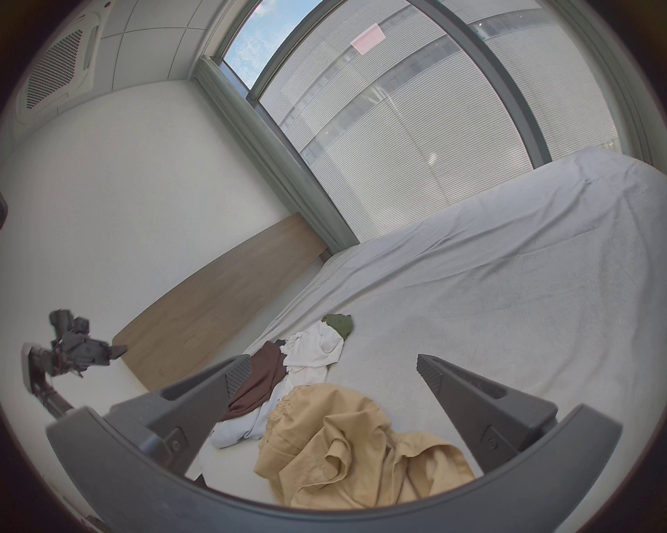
**Question:** i need the depth for the spot at (262, 256)
**Answer:** 43.8 inches

**Question:** So how far is the spot at (447, 263) from the spot at (286, 202)?
**Answer:** 52.2 inches

**Question:** need distance the spot at (264, 235) to the spot at (262, 256)
**Answer:** 6.3 inches

**Question:** Determine whether the spot at (286, 202) or the spot at (447, 263) is closer to the camera.
**Answer:** the spot at (447, 263)

**Question:** distance camera the spot at (180, 252)
**Answer:** 32.2 inches

**Question:** Q: distance between the spot at (383, 177) and the spot at (180, 252)?
**Answer:** 53.0 inches

**Question:** Tell me the distance from the viewpoint to the spot at (383, 177).
**Answer:** 44.3 inches

